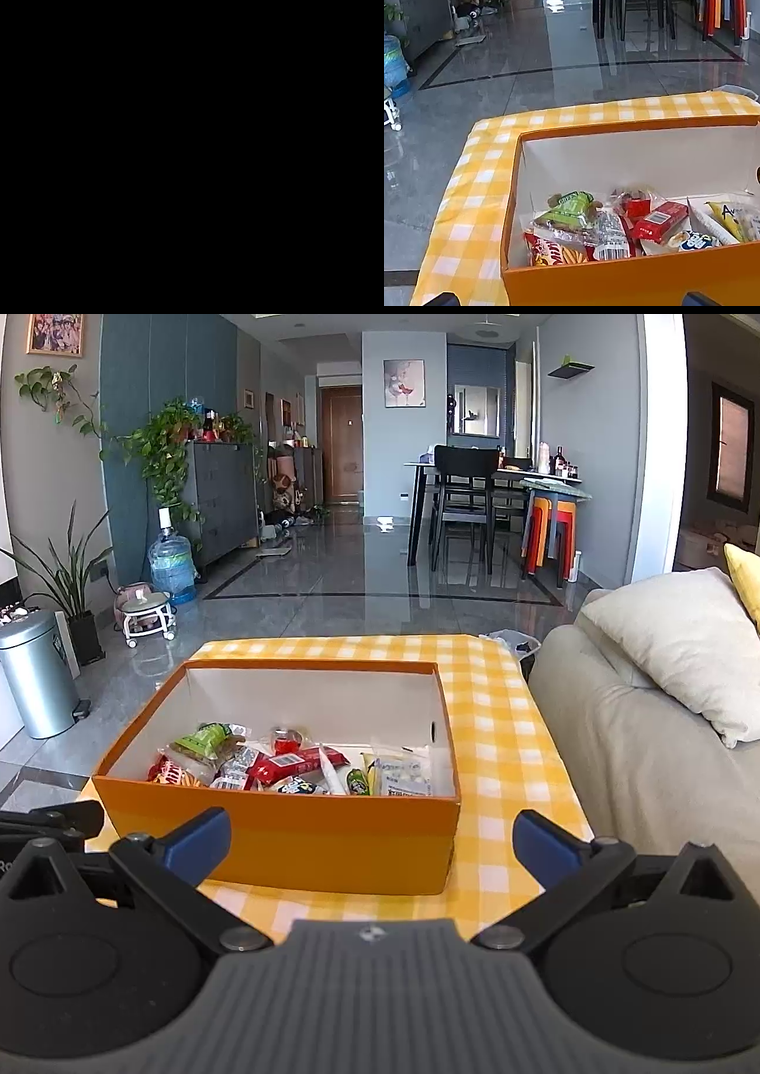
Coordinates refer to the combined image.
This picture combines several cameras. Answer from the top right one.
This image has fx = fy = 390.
depth of the yellow-checked counter @ (474, 232)
Roughly is fine. Say it as you would aloud.

Forty-seven centimetres.

Tell me how far into the scene the red packet @ (661, 221) sits, measured from the camera. Roughly is fine. Say it as you would aloud.

Thirty-eight centimetres.

Estimate the extra distance from the camera to the spot at (450, 128) compared with the green bag @ (569, 210). Roughly is fine. Say it as you would aloud.

One hundred thirty-seven centimetres.

Find the distance between the spot at (538, 133) and the camera. Roughly is fine. Say it as you would aloud.

Forty-four centimetres.

What's nearer the camera in this picture, the spot at (508, 261) or the spot at (659, 2)?

The spot at (508, 261).

Let me know the depth of the spot at (518, 59). Roughly is fine. Say it as you would aloud.

Two hundred sixty-two centimetres.

Depth of the spot at (632, 127) from the viewer? Roughly is fine. Say it as you would aloud.

Forty-four centimetres.

